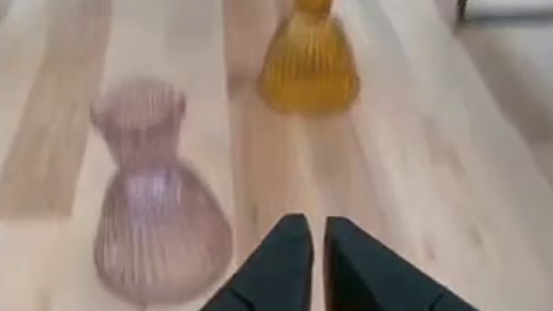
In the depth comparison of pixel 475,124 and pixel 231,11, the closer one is pixel 475,124.
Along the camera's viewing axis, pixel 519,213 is 305 millimetres out.
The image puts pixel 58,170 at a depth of 329 millimetres.
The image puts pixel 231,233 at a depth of 294 millimetres.
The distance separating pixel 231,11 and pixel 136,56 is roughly 91 millimetres.
